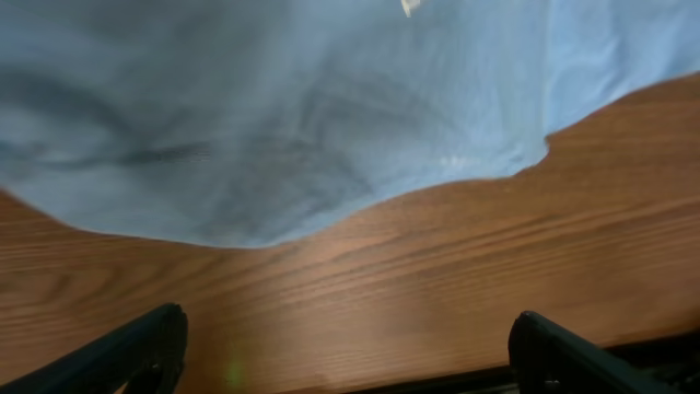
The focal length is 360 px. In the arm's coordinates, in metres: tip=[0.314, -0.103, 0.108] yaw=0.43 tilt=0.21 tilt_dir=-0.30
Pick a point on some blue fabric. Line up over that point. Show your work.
Blue fabric: pixel (214, 120)
Where the gripper would land: (316, 142)
Gap right in the image ~ -0.049 m
Gap up in the image ~ 0.015 m
Image right, in the arm's axes = (cos(yaw), sin(yaw)) = (cos(0.43), sin(0.43)) = (0.909, 0.417)
Image up, in the arm's axes = (-sin(yaw), cos(yaw)) = (-0.417, 0.909)
Move = gap right * image right + gap up * image up = -0.049 * (0.909, 0.417) + 0.015 * (-0.417, 0.909) = (-0.051, -0.007) m
New position = tip + move = (0.314, -0.103) + (-0.051, -0.007) = (0.263, -0.110) m
Distance to move = sqrt((-0.051)**2 + (-0.007)**2) = 0.051 m
Lined up already (within 0.02 m)? 0.051 >= 0.02, so no
